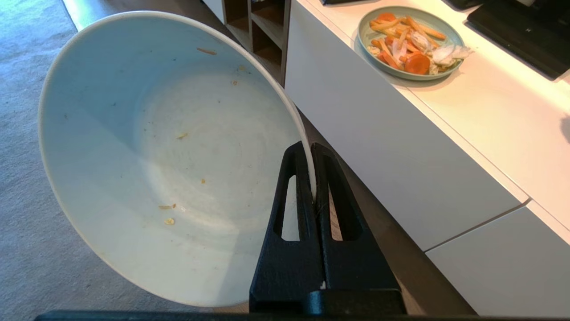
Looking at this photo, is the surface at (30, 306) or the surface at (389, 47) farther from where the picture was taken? surface at (30, 306)
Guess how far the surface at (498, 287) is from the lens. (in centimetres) 51.4
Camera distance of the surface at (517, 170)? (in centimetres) 42.1
